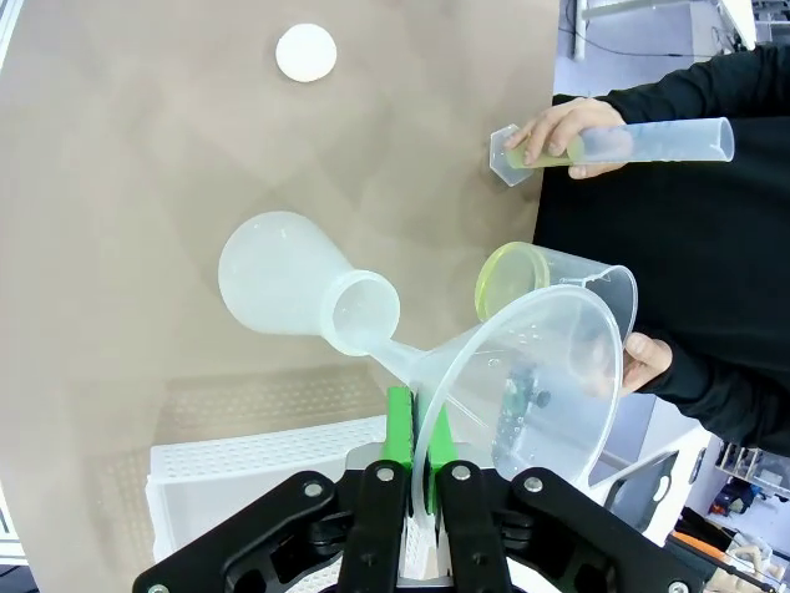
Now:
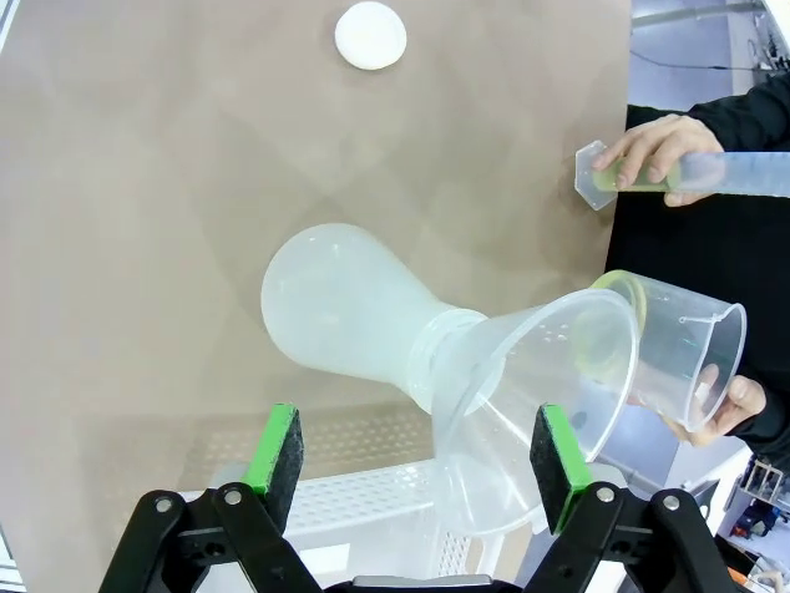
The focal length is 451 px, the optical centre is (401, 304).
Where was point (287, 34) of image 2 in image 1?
[235, 55]
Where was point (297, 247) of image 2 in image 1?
[247, 232]
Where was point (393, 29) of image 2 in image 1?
[324, 45]
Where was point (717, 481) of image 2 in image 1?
[675, 452]
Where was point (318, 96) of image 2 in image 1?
[262, 106]
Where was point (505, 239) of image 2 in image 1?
[431, 221]
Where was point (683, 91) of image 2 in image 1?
[639, 78]
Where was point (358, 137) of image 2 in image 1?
[296, 139]
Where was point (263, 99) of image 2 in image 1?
[216, 110]
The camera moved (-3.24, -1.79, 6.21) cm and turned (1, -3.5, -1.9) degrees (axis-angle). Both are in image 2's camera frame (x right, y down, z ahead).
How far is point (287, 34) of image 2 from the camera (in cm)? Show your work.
In image 1: (235, 55)
Lens distortion: too large to triangulate
Depth ≈ 27.3 cm
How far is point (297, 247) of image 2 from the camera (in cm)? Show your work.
In image 1: (247, 232)
Lens distortion: too large to triangulate
Depth ≈ 31.1 cm
